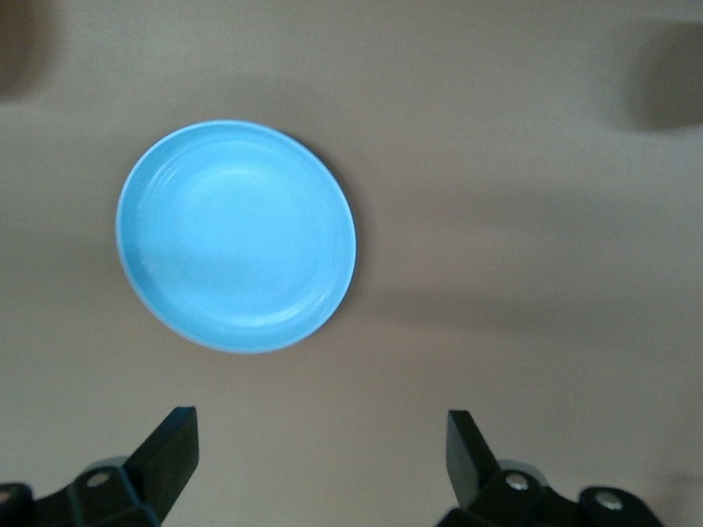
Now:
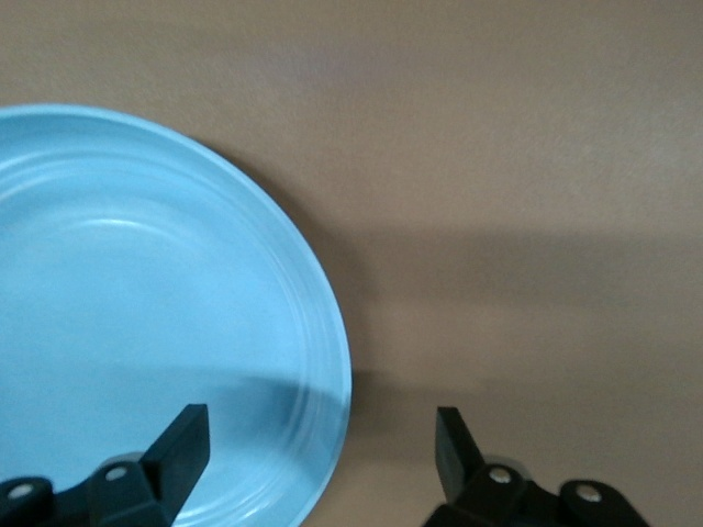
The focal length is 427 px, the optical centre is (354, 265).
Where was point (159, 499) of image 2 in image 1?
on the gripper
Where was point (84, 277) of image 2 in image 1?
[231, 201]
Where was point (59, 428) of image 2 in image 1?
[216, 275]
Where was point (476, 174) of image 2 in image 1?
[422, 156]
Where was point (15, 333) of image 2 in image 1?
[198, 227]
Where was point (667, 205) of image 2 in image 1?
[516, 174]
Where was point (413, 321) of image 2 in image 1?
[389, 228]
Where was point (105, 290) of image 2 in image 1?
[241, 208]
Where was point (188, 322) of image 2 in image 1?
[280, 224]
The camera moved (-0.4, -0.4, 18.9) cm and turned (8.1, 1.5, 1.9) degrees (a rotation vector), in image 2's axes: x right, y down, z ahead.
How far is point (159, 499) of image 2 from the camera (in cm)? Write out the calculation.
Match in image 1: it moves with the camera, so can't triangulate
Depth by eye ≈ 11.4 cm
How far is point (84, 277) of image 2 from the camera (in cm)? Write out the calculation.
Match in image 1: (231, 201)
Lens distortion: small
With the camera's turn undone = (231, 201) rotated by (-8.1, -1.5, -1.9) degrees = (219, 266)
Shift in x = 219 - 84 = 135 px
Pixels from centre = 219 - 354 = -135 px
Depth = (focal length * move right - pixels from centre * move ahead) / shift = (427 * (-0.4) - (-135) * 18.9) / 135 = (-170.8 - (-2551.5)) / 135 = 2380.7 / 135 = 17.6 cm
